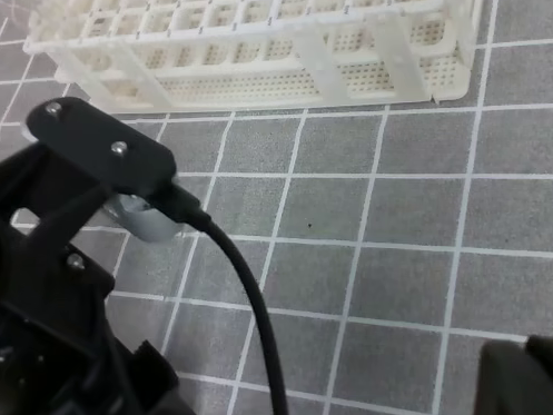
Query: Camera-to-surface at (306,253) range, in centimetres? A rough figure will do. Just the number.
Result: 34
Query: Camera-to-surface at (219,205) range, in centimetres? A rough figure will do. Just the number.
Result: 38
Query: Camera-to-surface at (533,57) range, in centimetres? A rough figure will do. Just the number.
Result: 34
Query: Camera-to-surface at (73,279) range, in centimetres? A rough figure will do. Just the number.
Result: 24
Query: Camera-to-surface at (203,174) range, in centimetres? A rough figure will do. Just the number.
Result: 39
